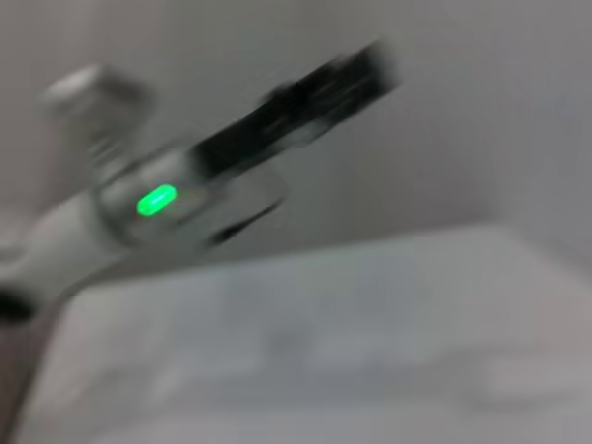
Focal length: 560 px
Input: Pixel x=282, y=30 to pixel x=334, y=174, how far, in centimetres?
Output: About 20 cm apart.
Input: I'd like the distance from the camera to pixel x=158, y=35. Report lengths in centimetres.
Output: I'd estimate 71 cm.
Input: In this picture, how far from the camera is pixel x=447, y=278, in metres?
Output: The camera is 0.66 m from pixel x=447, y=278.
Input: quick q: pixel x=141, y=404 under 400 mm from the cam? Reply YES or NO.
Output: NO
